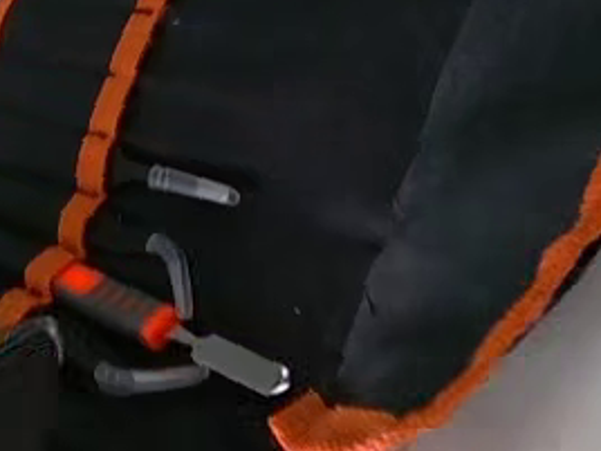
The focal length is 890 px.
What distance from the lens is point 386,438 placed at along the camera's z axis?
14.3cm

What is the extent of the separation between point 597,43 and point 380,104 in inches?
1.70

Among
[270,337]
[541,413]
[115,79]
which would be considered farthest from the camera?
[115,79]

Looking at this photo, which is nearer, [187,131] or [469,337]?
[469,337]

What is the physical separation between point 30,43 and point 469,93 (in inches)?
5.40

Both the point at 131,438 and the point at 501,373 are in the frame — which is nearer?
the point at 501,373

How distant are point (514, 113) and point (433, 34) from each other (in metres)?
0.030

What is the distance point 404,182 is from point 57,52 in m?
0.118

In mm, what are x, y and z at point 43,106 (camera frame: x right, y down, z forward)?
(-68, -31, 233)

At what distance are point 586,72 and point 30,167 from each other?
14.3 centimetres

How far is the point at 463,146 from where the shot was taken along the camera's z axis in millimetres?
156

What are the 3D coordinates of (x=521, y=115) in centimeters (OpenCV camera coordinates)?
(3.7, -1.8, 15.1)

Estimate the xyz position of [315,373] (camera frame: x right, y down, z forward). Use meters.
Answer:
(0.002, 0.027, 0.163)

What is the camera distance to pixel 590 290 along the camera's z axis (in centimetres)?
13.8

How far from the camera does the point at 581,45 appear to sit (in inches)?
5.88

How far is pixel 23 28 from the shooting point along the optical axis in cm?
24.9

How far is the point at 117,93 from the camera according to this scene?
0.216m

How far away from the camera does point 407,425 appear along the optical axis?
143mm

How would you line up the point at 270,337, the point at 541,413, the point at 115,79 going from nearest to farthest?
the point at 541,413
the point at 270,337
the point at 115,79

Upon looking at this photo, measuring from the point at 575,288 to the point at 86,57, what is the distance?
14.3 centimetres

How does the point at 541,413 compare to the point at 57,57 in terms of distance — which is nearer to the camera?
the point at 541,413

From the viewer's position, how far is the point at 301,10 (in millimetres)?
195

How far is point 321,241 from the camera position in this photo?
0.566 feet
